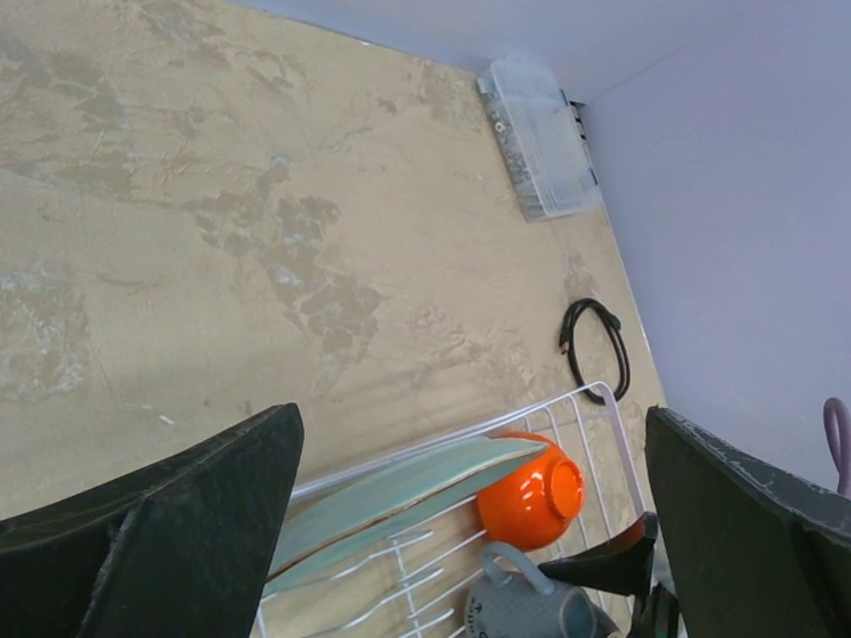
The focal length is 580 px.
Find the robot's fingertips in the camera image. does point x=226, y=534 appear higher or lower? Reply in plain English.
In the camera image, point x=226, y=534 appears lower than the robot's fingertips.
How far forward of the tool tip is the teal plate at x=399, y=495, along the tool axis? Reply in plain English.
Looks like 4.5 cm.
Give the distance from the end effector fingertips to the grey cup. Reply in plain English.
Looks like 34.4 cm.
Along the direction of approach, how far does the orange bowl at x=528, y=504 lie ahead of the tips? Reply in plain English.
12.8 cm from the fingertips.
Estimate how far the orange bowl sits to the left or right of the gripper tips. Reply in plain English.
It's 3.2 cm to the right.
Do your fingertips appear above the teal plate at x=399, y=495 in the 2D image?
Yes.
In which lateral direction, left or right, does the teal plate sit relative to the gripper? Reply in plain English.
I'd say left.
